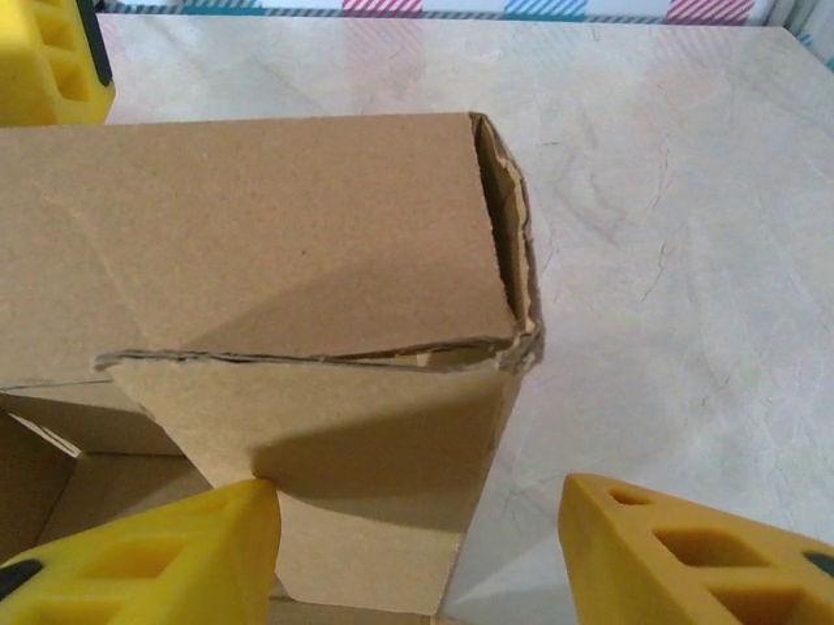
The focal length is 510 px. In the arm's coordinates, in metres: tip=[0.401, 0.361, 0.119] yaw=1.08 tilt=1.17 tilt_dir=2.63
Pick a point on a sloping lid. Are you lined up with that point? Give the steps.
Sloping lid: at (331, 235)
Spot straight below the gripper: (419, 507)
Offset right in the image ≈ -0.016 m
Offset up in the image ≈ 0.023 m
Image right, in the arm's axes = (cos(yaw), sin(yaw)) = (cos(1.08), sin(1.08)) = (0.471, 0.882)
Image up, in the arm's axes = (-sin(yaw), cos(yaw)) = (-0.882, 0.471)
Move = offset right × image right + offset up × image up = -0.016 × (0.471, 0.882) + 0.023 × (-0.882, 0.471) = (-0.028, -0.003) m
New position = tip + move = (0.401, 0.361) + (-0.028, -0.003) = (0.373, 0.358) m
Length of the move = √((-0.028)² + (-0.003)²) = 0.028 m
Lined up (within 0.02 m)? 0.028 ≥ 0.02, so no
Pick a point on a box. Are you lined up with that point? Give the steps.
Box: at (302, 289)
Spot straight below the gripper: (419, 507)
Offset right in the image ≈ -0.019 m
Offset up in the image ≈ 0.014 m
Image right, in the arm's axes = (cos(yaw), sin(yaw)) = (cos(1.08), sin(1.08)) = (0.471, 0.882)
Image up, in the arm's axes = (-sin(yaw), cos(yaw)) = (-0.882, 0.471)
Move = offset right × image right + offset up × image up = -0.019 × (0.471, 0.882) + 0.014 × (-0.882, 0.471) = (-0.021, -0.010) m
New position = tip + move = (0.401, 0.361) + (-0.021, -0.010) = (0.380, 0.351) m
Length of the move = √((-0.021)² + (-0.010)²) = 0.023 m
Lined up (within 0.02 m)? 0.023 ≥ 0.02, so no
